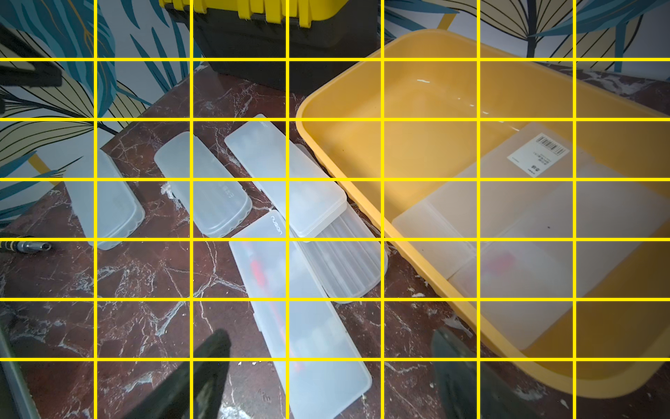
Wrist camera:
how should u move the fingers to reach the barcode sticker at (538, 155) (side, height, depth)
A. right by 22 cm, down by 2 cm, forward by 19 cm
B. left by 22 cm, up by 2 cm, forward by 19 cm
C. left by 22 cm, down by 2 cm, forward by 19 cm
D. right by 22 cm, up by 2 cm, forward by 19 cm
D. right by 22 cm, up by 2 cm, forward by 19 cm
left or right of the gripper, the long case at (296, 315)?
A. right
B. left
B. left
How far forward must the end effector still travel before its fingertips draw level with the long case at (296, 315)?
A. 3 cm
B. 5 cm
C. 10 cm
C. 10 cm
